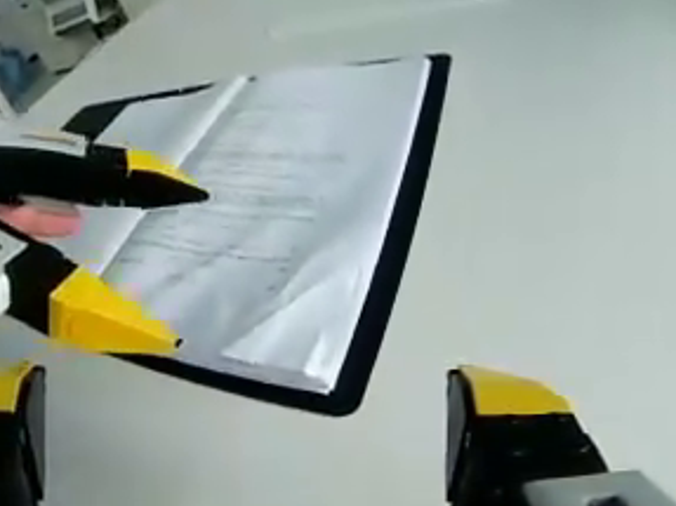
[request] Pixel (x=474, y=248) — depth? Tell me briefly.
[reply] Looking through the camera, pixel (x=474, y=248) is about 263 mm away.
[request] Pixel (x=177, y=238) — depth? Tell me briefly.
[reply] Looking through the camera, pixel (x=177, y=238) is about 320 mm away.
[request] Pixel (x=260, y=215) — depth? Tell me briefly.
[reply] Looking through the camera, pixel (x=260, y=215) is about 315 mm away.
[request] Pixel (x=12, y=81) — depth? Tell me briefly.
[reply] Looking through the camera, pixel (x=12, y=81) is about 3173 mm away.
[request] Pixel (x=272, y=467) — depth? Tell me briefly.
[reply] Looking through the camera, pixel (x=272, y=467) is about 209 mm away.
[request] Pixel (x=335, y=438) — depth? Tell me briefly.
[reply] Looking through the camera, pixel (x=335, y=438) is about 212 mm away.
